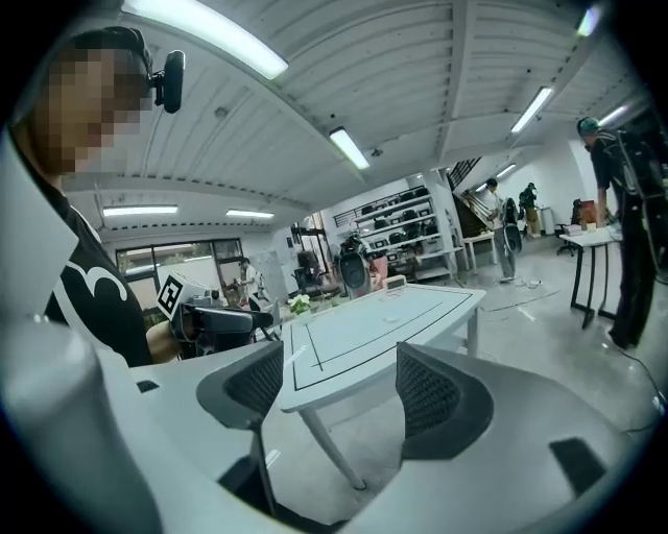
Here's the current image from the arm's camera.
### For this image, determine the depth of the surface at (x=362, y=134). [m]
2.032 m.

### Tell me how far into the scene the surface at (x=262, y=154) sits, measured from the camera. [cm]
197.9 cm.

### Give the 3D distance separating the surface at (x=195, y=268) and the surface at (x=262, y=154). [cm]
327.3 cm.

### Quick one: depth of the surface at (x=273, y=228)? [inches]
188.4 in.

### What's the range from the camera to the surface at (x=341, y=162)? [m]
2.731 m.

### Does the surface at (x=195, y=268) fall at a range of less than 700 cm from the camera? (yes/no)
Yes.

